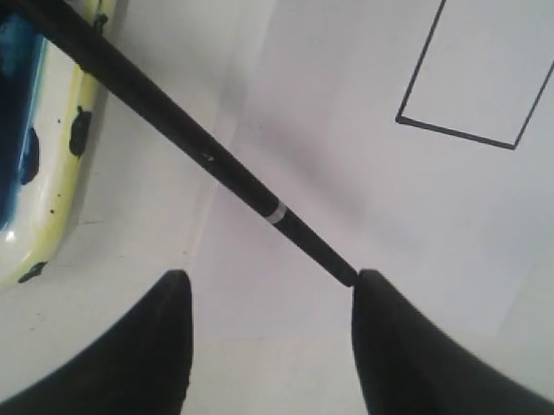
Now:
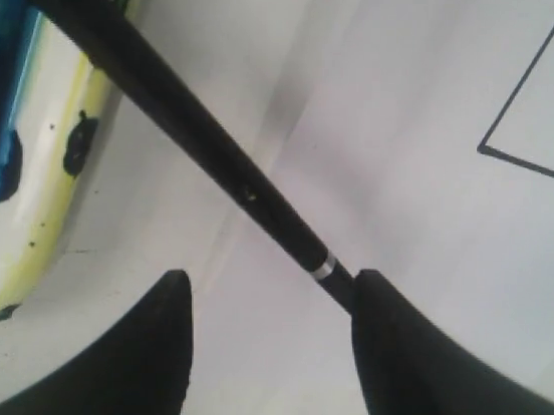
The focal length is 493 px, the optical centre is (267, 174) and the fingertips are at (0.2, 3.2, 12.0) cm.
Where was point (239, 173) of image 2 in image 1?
[200, 143]
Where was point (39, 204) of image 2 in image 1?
[54, 181]
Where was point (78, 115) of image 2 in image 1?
[77, 110]
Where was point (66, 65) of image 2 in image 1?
[65, 74]
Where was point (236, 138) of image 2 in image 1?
[196, 120]
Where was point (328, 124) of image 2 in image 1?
[270, 108]
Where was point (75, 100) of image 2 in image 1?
[74, 99]
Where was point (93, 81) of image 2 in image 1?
[85, 83]
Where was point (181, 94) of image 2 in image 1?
[152, 90]
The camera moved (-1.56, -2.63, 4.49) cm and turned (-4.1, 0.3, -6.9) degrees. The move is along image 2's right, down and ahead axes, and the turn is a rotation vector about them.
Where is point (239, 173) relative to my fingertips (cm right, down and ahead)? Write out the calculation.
Match in image 1: (200, 143)
Lens distortion: small
Corrected for the turn = (200, 143) rotated by (4.1, -0.3, 6.9) degrees = (203, 99)
Parallax in y = 99 − 173 = -74 px
Pixels from centre = 99 − 174 = -75 px
Depth = (focal length × move down − pixels from centre × move ahead) / parallax = (493 × (-2.63) − (-75) × 4.49) / (-74) = (-1296.59 − (-336.75)) / (-74) = -959.84 / (-74) = 13.0 cm
Right of the camera = (x − centre x) × depth / focal length = (239 − 267) × 13.0 / 493 = -0.7 cm
Down from the camera = (y − centre y) × depth / focal length = (173 − 174) × 13.0 / 493 = 0.0 cm
Offset = (right, down, depth) − fingertips = (-0.7, 0.0, 13.0) − (0.2, 3.2, 12.0) = (-0.9, -3.2, 1.0) cm
Is that point where the fingertips would close? no
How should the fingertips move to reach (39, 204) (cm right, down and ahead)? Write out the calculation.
Match in image 1: (54, 181)
Lens distortion: small
Corrected for the turn = (54, 181) rotated by (4.1, -0.3, 6.9) degrees = (53, 120)
Parallax in y = 120 − 204 = -84 px
Pixels from centre = 120 − 174 = -54 px
Depth = (focal length × move down − pixels from centre × move ahead) / parallax = (493 × (-2.63) − (-54) × 4.49) / (-84) = (-1296.59 − (-242.46)) / (-84) = -1054.13 / (-84) = 12.5 cm
Right of the camera = (x − centre x) × depth / focal length = (39 − 267) × 12.5 / 493 = -5.8 cm
Down from the camera = (y − centre y) × depth / focal length = (204 − 174) × 12.5 / 493 = 0.8 cm
Offset = (right, down, depth) − fingertips = (-5.8, 0.8, 12.5) − (0.2, 3.2, 12.0) = (-6.0, -2.4, 0.5) cm
Is that point where the fingertips would close? no
